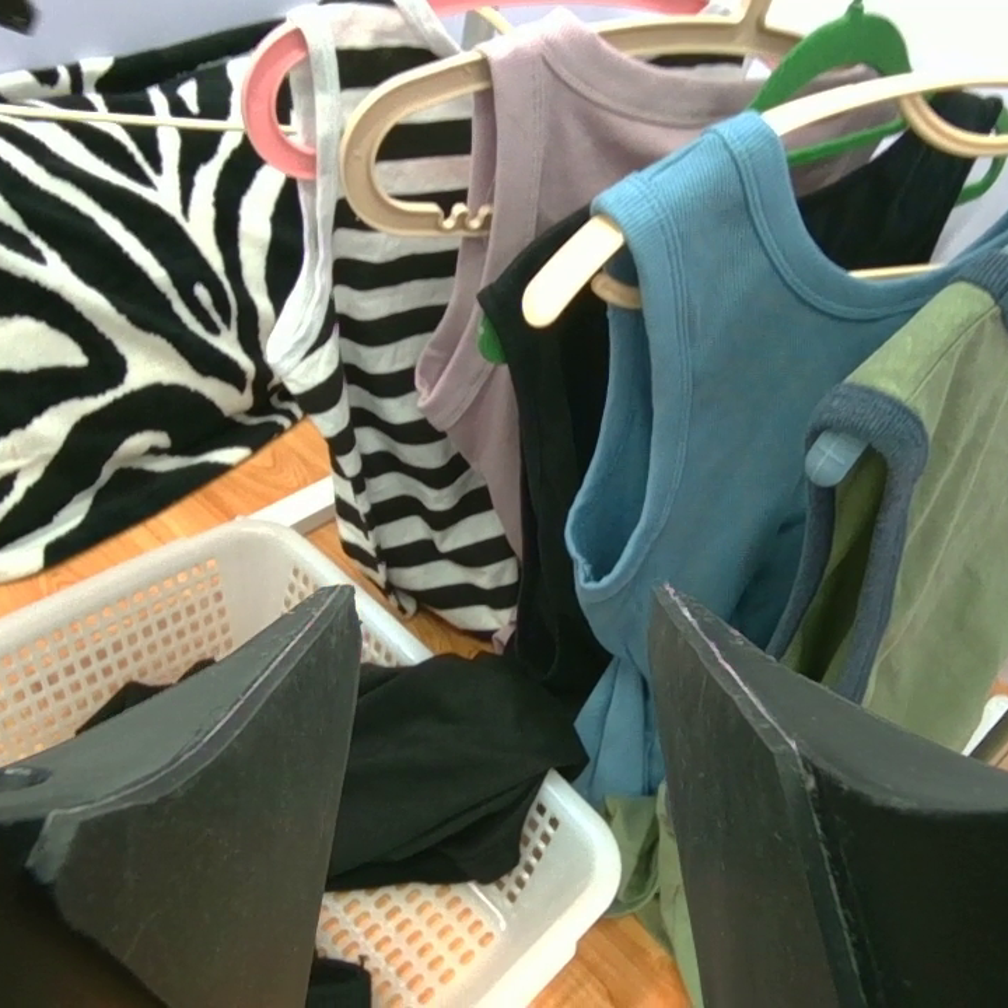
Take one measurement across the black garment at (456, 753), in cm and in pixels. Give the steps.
Actual span ~ 13.6 cm
Endpoints: (456, 657), (456, 882)
Span in the image = 882 - 657 = 225 px
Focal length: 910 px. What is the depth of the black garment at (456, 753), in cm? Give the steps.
Distance = focal length * actual span / span in the image = 910 * 13.6 / 225 = 55.0 cm
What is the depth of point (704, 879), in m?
0.109
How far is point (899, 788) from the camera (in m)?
0.067
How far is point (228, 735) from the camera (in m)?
0.085
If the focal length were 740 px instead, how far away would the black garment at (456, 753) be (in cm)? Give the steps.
Distance = focal length * actual span / span in the image = 740 * 13.6 / 225 = 44.7 cm
